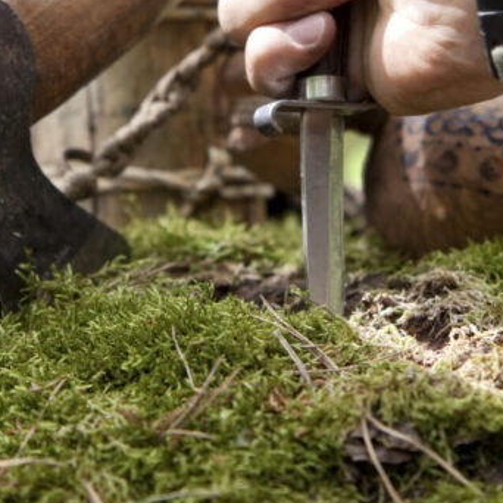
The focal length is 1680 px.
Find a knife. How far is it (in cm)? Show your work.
Location: (319, 162)
Endpoints: (325, 306), (334, 11)
Size in the image = sqrt((334 - 325)^2 + (306 - 11)^2) = 295 px
Real size ≈ 10.6 cm
Distance from the camera = focal length * real size / size in the image = 1680 * 10.6 / 295 = 60.4 cm
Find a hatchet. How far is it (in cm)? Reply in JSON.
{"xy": [62, 44], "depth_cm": 63.6}
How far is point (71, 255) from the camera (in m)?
0.630
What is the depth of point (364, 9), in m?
0.621
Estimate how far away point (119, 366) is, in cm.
55.2
